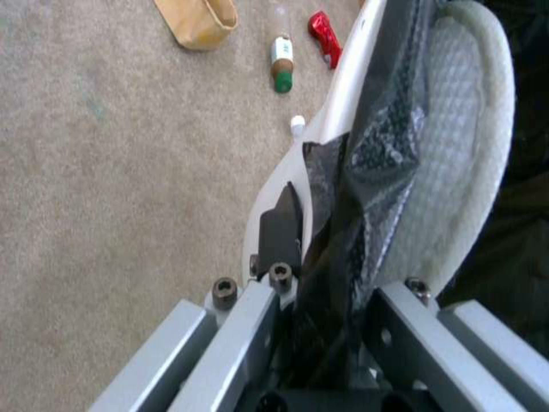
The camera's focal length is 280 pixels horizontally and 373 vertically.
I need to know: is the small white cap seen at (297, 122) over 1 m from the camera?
no
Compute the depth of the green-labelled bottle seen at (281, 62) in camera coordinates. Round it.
about 0.62 m
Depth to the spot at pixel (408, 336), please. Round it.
about 0.08 m
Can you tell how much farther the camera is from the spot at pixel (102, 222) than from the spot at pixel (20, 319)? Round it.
about 0.07 m
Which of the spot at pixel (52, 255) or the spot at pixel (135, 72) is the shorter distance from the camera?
the spot at pixel (52, 255)
